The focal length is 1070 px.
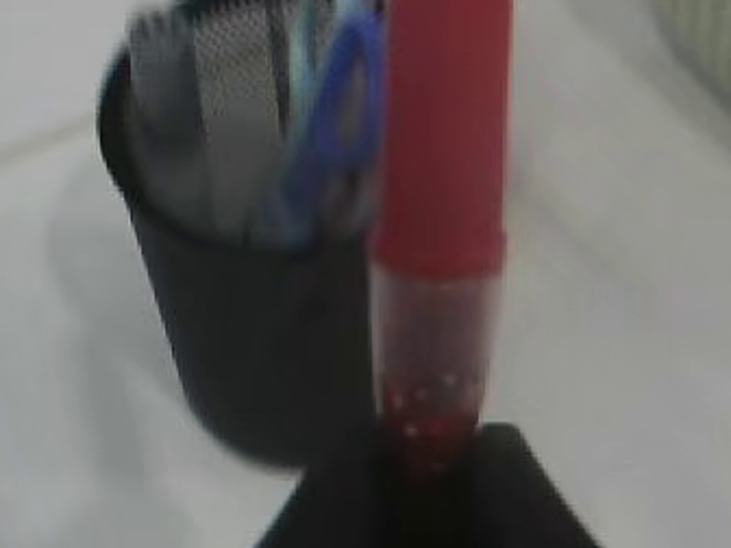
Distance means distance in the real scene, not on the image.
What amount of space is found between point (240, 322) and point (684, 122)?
19.3 cm

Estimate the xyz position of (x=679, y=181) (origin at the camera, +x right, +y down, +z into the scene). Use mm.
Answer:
(104, -31, 350)

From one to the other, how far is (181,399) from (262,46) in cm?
11.2

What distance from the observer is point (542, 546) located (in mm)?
91

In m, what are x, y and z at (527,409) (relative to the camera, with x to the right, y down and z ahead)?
(0.047, 0.039, 0.308)

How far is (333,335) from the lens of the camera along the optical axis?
0.249 metres

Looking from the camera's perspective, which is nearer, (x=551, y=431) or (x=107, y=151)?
(x=107, y=151)

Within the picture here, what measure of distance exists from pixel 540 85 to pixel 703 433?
0.136 metres

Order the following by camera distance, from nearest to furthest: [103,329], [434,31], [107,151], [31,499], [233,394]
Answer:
[434,31]
[107,151]
[233,394]
[31,499]
[103,329]

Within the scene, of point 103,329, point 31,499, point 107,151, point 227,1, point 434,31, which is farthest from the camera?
point 103,329

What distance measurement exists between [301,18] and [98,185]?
132mm

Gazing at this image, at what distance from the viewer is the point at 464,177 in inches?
3.92

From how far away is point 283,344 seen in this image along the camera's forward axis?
9.80 inches

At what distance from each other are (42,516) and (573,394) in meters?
0.150

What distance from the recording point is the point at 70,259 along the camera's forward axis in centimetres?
33.7

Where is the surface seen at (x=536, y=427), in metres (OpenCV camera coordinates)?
(0.048, 0.043, 0.304)

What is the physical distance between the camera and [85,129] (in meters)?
0.365

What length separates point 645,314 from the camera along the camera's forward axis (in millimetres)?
323

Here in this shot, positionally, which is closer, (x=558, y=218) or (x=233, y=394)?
(x=233, y=394)

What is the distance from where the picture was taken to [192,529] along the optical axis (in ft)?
0.955

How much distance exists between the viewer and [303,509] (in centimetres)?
9.8

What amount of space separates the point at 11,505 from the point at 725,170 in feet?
0.793

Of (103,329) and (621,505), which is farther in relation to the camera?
(103,329)
